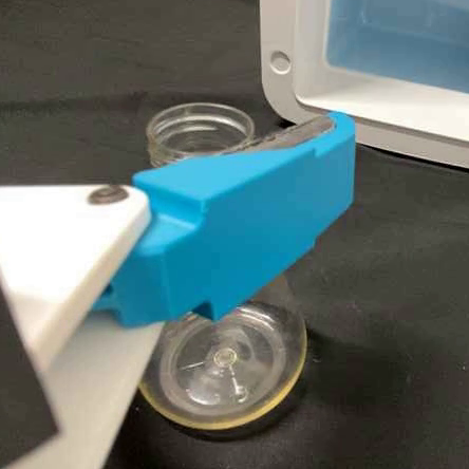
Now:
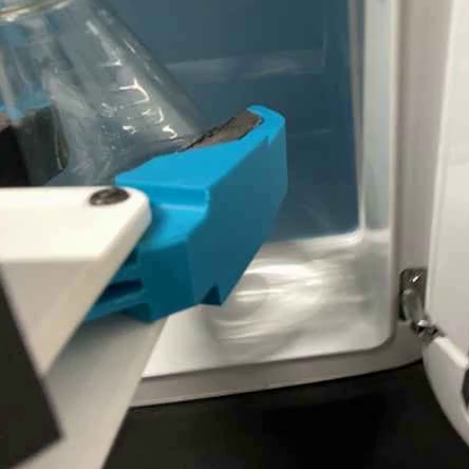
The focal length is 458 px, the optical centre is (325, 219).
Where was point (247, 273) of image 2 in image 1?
[457, 105]
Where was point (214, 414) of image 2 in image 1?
[419, 166]
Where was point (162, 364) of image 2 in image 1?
[403, 125]
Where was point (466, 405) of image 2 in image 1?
out of view
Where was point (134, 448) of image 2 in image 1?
[373, 164]
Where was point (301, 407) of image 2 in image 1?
out of view
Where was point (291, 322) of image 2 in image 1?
out of view
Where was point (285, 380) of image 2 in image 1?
[467, 161]
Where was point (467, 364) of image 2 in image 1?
out of view
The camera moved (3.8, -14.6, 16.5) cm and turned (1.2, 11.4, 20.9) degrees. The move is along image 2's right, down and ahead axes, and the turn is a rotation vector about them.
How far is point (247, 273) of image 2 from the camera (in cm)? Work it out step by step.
Match in image 1: (457, 105)
Lens distortion: small
Corrected for the turn = (457, 105) rotated by (-1.2, -11.4, -20.9) degrees = (319, 96)
Shift in y = 96 - 273 = -177 px
Pixels from centre = 96 - 219 = -123 px
Depth = (focal length * move down - pixels from centre * move ahead) / shift = (458 * (-14.6) - (-123) * 16.5) / (-177) = (-6686.8 - (-2029.5)) / (-177) = -4657.3 / (-177) = 26.3 cm
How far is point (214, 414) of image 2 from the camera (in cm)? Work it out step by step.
Match in image 1: (419, 166)
Lens distortion: small
Corrected for the turn = (419, 166) rotated by (-1.2, -11.4, -20.9) degrees = (306, 163)
Shift in y = 163 - 414 = -251 px
Pixels from centre = 163 - 219 = -56 px
Depth = (focal length * move down - pixels from centre * move ahead) / shift = (458 * (-14.6) - (-56) * 16.5) / (-251) = (-6686.8 - (-924)) / (-251) = -5762.8 / (-251) = 23.0 cm
